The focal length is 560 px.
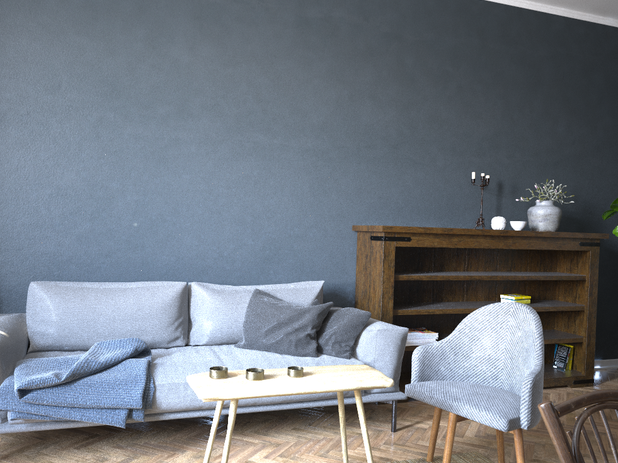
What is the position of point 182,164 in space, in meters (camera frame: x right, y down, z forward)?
(-0.81, -0.43, 3.59)

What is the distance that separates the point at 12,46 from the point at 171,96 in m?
0.93

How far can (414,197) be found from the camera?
4.18m

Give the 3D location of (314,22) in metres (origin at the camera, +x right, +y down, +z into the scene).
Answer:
(0.04, -1.44, 3.89)

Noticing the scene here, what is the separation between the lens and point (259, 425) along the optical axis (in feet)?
10.4

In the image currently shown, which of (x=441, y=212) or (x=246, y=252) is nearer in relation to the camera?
(x=246, y=252)

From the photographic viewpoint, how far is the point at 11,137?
3245mm

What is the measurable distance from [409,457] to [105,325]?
1.76 meters

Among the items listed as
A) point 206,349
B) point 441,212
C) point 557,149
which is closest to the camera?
point 206,349

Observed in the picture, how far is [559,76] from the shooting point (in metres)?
4.64

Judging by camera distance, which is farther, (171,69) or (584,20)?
(584,20)

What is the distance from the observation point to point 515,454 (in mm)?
2872

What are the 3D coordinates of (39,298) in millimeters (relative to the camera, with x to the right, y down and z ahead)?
(-1457, 361, 2999)

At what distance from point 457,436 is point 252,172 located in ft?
6.76

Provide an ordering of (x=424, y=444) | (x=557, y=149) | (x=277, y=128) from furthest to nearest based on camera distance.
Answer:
1. (x=557, y=149)
2. (x=277, y=128)
3. (x=424, y=444)

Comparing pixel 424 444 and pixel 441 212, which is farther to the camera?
pixel 441 212

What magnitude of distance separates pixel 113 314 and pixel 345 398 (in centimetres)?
136

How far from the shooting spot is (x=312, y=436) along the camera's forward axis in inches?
119

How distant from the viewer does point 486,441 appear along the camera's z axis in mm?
3035

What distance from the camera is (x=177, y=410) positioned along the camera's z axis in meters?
2.65

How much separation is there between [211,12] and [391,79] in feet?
4.44

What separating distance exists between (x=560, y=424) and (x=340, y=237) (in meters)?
2.95

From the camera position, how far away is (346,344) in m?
3.16
